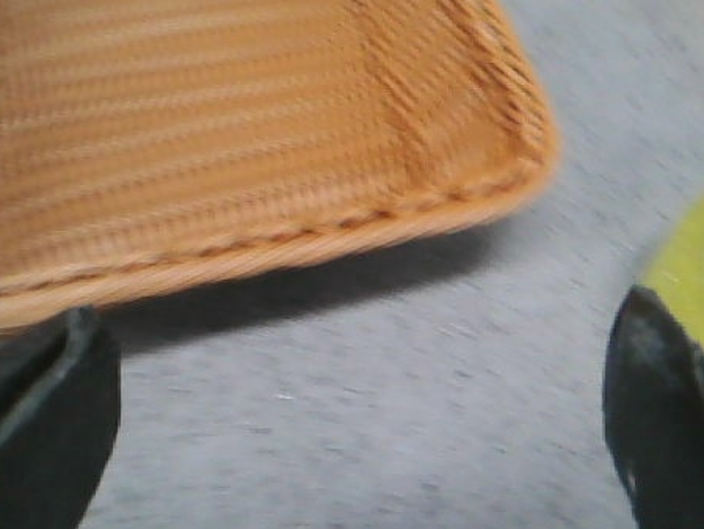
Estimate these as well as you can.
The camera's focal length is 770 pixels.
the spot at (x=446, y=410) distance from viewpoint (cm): 27.4
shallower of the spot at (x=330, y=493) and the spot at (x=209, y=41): spot at (x=330, y=493)
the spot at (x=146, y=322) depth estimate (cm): 29.0
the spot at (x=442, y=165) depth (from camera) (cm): 29.9
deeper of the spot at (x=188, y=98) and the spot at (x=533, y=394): spot at (x=188, y=98)
